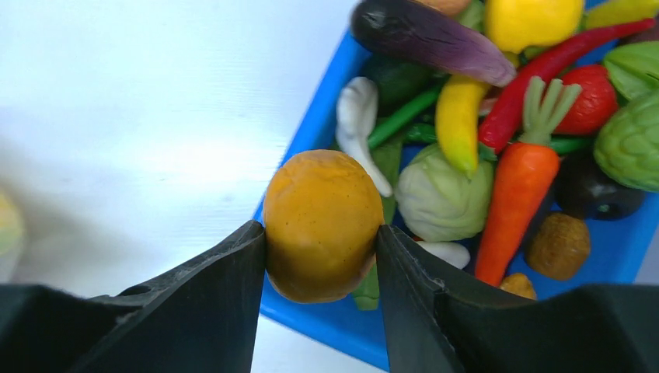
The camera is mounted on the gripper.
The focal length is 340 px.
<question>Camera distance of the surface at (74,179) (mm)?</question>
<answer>375 millimeters</answer>
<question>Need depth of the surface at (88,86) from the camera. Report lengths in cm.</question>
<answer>37.8 centimeters</answer>
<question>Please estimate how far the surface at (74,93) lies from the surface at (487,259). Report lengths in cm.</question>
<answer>46.6 centimeters</answer>
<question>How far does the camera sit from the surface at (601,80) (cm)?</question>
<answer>25.8 centimeters</answer>
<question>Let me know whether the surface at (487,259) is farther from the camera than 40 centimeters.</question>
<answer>nope</answer>
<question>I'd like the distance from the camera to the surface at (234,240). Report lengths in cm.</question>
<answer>11.2 centimeters</answer>
